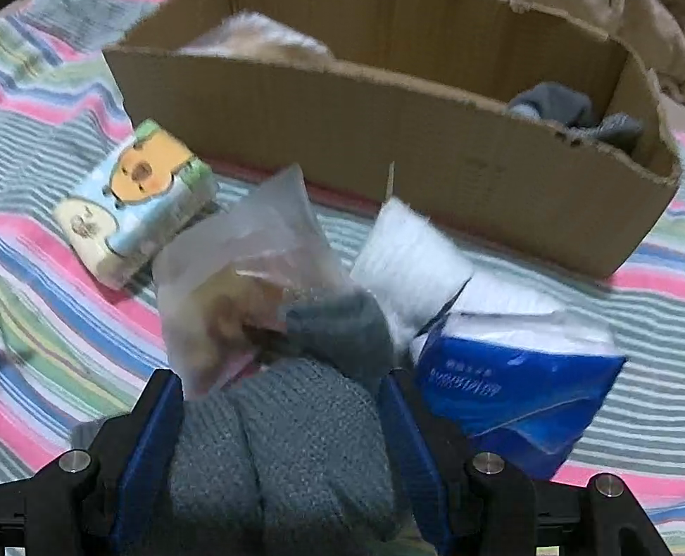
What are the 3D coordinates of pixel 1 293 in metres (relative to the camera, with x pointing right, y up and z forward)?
(-0.151, -0.008, 0.150)

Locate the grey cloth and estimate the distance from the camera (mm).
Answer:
(569,114), 194 mm

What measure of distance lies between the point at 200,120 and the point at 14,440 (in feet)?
0.511

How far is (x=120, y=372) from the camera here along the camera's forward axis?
15.0 cm

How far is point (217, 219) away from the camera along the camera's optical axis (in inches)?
5.38

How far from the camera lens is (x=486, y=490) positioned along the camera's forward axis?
0.071 meters

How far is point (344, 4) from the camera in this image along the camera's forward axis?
0.224m

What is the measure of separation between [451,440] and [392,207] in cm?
8.6

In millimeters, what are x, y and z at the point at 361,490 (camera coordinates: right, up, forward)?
(6, -52, 98)

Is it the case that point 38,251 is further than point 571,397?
Yes

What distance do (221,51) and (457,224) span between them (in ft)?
0.505

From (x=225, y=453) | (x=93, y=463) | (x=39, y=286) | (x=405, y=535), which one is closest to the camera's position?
(x=93, y=463)

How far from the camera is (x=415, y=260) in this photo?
0.139 m

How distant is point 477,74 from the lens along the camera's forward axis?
0.231m

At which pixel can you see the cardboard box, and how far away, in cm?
(358, 135), 16.1 cm

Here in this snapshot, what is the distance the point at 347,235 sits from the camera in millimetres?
183

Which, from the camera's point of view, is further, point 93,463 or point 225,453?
point 225,453

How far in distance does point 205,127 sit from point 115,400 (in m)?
0.128

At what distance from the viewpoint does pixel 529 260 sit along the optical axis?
0.178 meters
